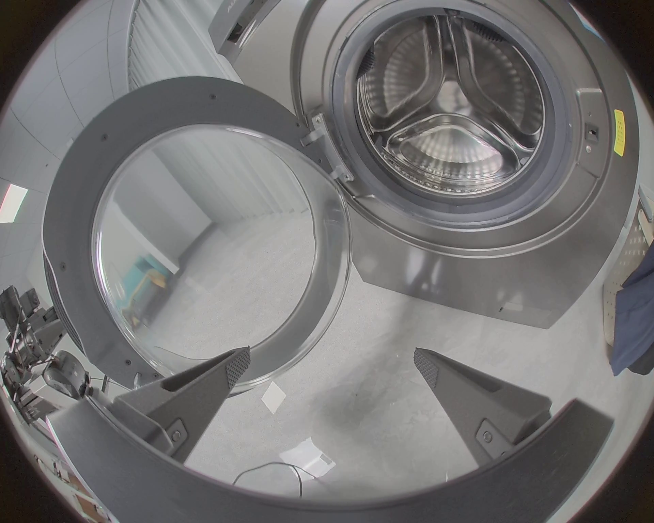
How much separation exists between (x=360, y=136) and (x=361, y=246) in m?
0.264

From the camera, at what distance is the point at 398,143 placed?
1.442ft

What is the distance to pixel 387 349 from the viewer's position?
462 millimetres

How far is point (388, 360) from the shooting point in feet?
1.435

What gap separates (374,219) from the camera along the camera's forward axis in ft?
1.166

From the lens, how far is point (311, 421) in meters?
0.400

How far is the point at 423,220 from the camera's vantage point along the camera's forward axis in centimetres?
27.8

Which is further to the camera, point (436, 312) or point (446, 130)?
point (436, 312)

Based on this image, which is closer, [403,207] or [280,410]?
[403,207]

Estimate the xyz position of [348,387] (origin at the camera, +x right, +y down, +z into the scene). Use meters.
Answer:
(0.059, 0.356, 0.432)

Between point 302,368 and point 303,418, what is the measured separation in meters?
0.161

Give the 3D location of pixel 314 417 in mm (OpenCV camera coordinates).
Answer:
(-36, 448, 404)

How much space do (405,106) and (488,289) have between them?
494mm

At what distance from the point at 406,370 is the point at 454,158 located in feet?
1.877

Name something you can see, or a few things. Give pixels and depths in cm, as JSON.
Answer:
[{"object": "grey floor", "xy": [380, 381], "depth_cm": 40.8}]

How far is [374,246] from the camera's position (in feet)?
1.388

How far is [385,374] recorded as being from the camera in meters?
0.416
